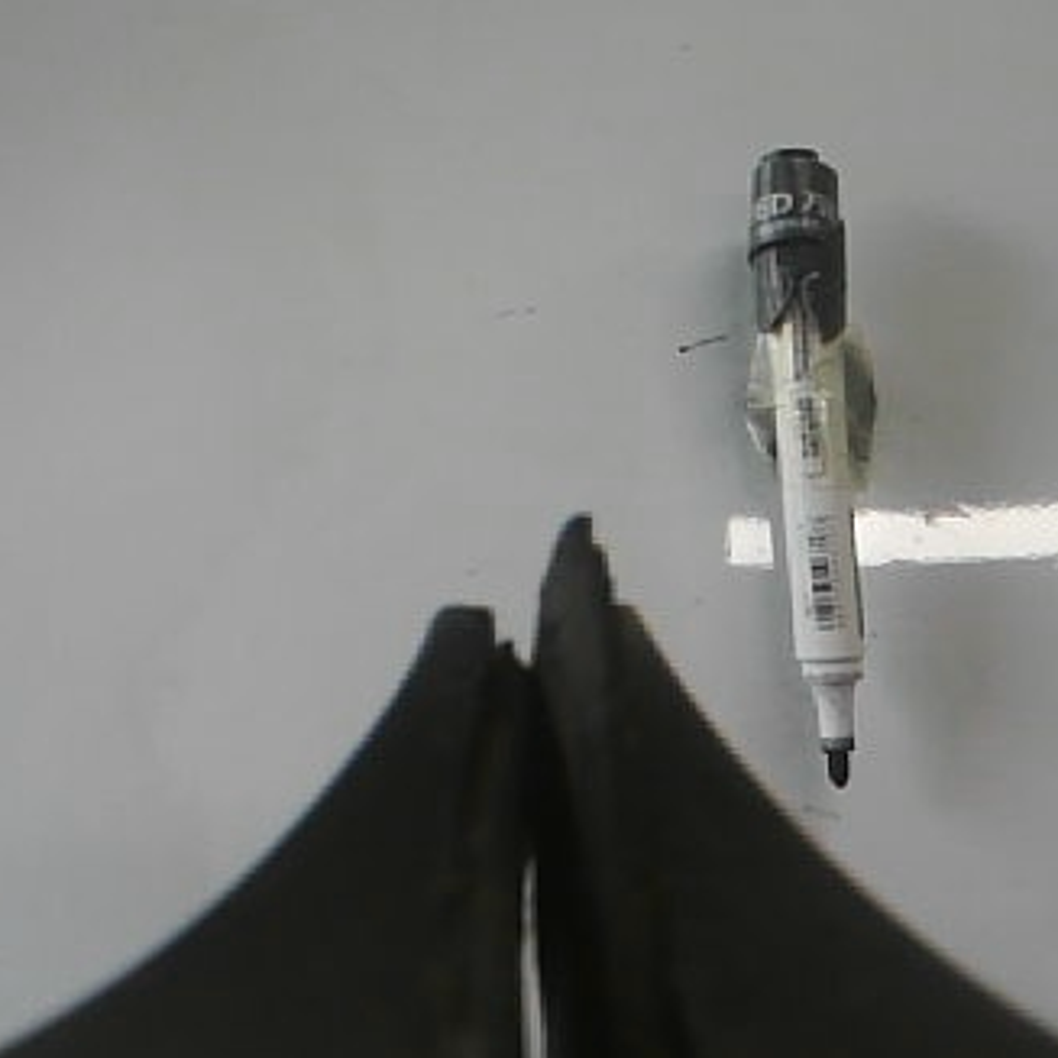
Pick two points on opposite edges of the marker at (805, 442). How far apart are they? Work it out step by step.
True size: about 12.8 cm
Edges: (791, 149), (820, 741)
Size in the image = sqrt((820 - 791)^2 + (741 - 149)^2) = 593 px
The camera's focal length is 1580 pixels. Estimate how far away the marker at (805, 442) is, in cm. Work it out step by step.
Distance = focal length * true size / size in the image = 1580 * 12.8 / 593 = 34.1 cm
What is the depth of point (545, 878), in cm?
10.4
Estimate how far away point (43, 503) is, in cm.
37.5
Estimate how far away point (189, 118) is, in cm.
39.1
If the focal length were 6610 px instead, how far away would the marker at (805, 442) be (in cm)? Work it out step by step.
Distance = focal length * true size / size in the image = 6610 * 12.8 / 593 = 142.7 cm
